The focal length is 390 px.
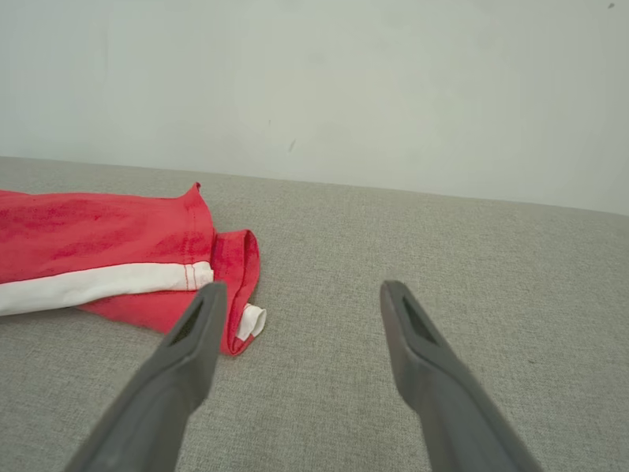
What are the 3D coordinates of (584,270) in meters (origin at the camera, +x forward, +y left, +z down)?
(0.315, -0.223, 0.028)

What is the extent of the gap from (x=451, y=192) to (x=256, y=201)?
32.2 centimetres

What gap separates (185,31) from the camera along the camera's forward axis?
1.690 ft

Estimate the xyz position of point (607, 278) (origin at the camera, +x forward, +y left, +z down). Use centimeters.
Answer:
(31.0, -23.9, 3.4)

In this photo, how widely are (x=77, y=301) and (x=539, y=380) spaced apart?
278 millimetres

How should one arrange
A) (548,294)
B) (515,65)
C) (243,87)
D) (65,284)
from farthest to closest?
1. (243,87)
2. (515,65)
3. (548,294)
4. (65,284)

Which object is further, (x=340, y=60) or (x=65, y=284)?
(x=340, y=60)

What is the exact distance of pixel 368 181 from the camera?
58.5cm

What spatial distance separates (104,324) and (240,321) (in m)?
0.09

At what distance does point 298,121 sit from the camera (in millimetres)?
555

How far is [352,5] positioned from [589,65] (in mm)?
301

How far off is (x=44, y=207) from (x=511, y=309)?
12.96 inches

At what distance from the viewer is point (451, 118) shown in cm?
52.5

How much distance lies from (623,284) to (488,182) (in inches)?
11.10

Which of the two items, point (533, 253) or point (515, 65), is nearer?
point (533, 253)

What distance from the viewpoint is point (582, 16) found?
0.45 metres

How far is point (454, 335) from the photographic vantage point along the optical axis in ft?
0.80

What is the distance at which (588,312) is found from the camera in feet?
0.89

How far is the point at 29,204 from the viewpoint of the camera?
25.8cm

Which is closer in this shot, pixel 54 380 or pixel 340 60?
pixel 54 380

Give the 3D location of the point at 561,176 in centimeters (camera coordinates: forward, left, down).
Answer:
(54.3, -34.8, -8.4)

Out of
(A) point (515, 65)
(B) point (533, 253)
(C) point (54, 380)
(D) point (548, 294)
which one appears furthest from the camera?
(A) point (515, 65)

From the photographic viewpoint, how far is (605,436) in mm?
193
